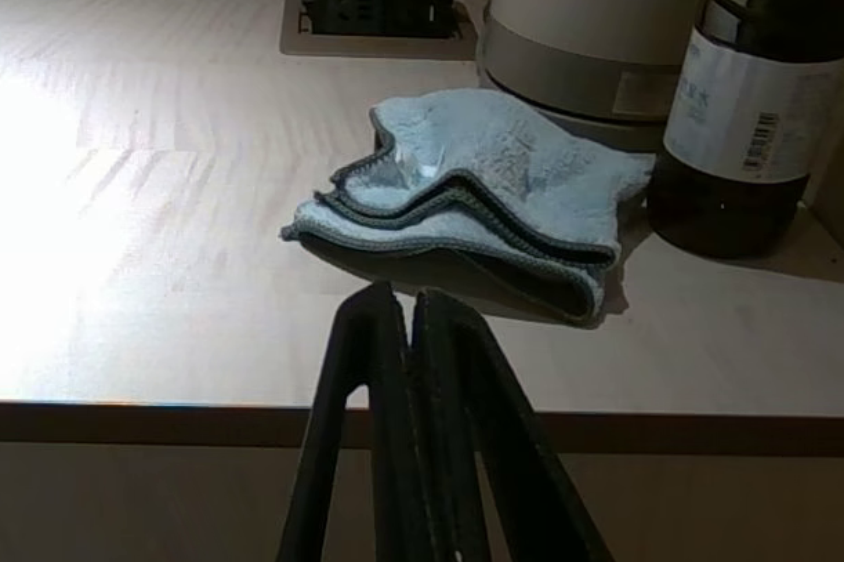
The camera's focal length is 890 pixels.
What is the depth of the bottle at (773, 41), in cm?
33.6
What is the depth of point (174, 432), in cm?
31.6
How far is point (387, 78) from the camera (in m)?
0.556
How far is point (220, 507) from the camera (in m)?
0.338
